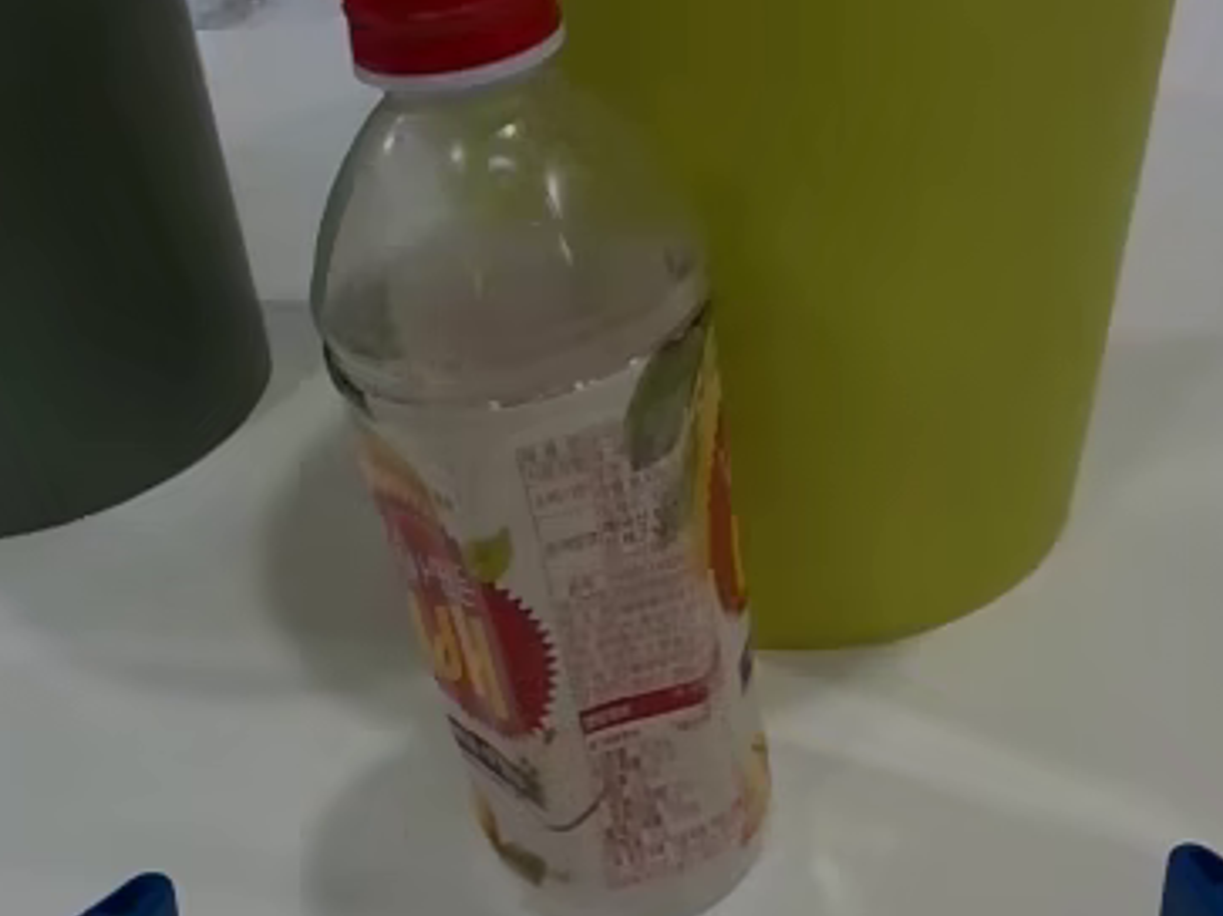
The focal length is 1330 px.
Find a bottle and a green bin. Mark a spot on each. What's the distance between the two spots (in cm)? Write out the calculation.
Bottle: at (544, 452), depth ≈ 21.2 cm
Green bin: at (843, 48), depth ≈ 23.8 cm
Offset across the image ≈ 9.0 cm
Depth offset = 23.8 - 21.2 = 2.6 cm
Distance = √(offset across the image² + depth offset²) = √(9.0² + 2.6²) = 9.4 cm
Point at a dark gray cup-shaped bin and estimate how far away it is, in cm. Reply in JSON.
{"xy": [21, 109], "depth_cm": 36.8}
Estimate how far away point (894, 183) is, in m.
0.259
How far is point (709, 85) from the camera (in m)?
0.243
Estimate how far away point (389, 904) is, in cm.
30.5
